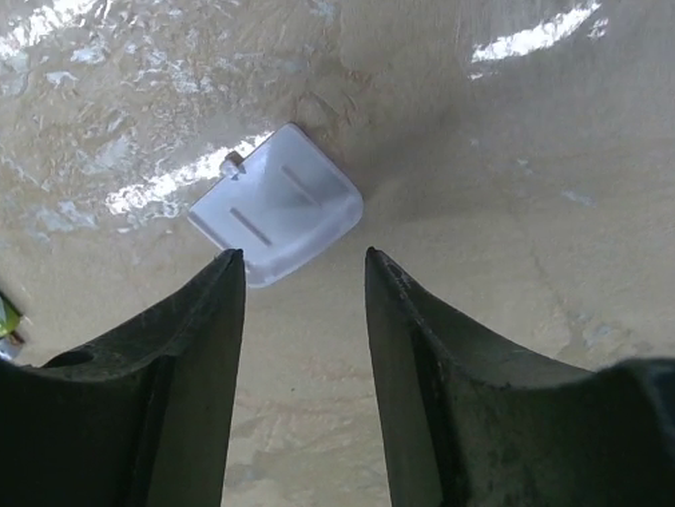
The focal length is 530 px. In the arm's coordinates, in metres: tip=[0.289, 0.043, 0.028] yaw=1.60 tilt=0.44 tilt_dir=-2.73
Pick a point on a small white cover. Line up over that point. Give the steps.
Small white cover: pixel (288, 204)
Where the gripper would land: (315, 226)
Error right in the picture ~ -0.009 m
Error up in the picture ~ 0.008 m
Picture right, in the arm's axes = (cos(yaw), sin(yaw)) = (cos(1.60), sin(1.60)) = (-0.029, 1.000)
Picture up, in the arm's axes = (-sin(yaw), cos(yaw)) = (-1.000, -0.029)
Move = error right * picture right + error up * picture up = -0.009 * (-0.029, 1.000) + 0.008 * (-1.000, -0.029) = (-0.008, -0.009) m
New position = tip + move = (0.289, 0.043) + (-0.008, -0.009) = (0.281, 0.034) m
Length of the move = sqrt((-0.008)**2 + (-0.009)**2) = 0.012 m
Lined up already (within 0.02 m)? 0.012 < 0.02, so yes
